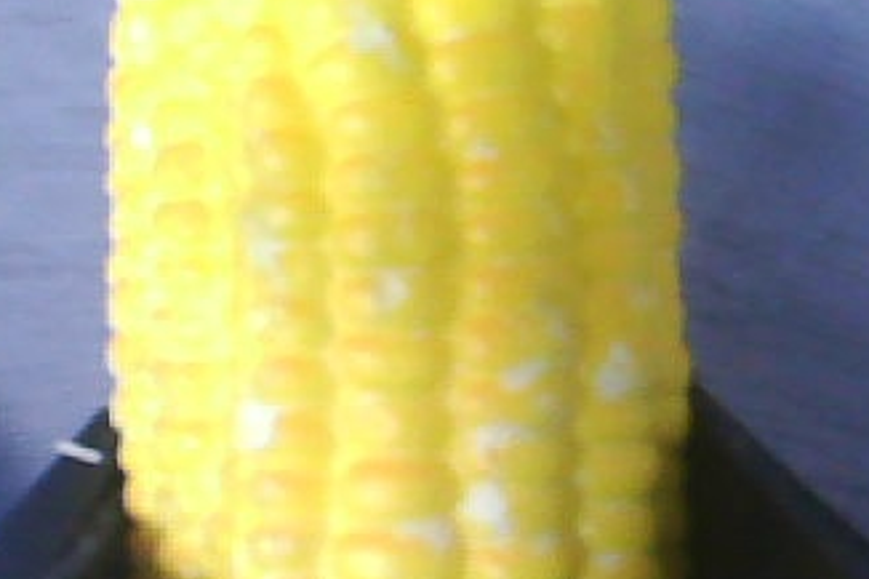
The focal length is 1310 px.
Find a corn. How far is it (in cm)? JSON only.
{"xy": [401, 358], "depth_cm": 8.6}
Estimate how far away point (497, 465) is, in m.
0.086
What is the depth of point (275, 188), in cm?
9.0
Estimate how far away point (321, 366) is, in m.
0.087
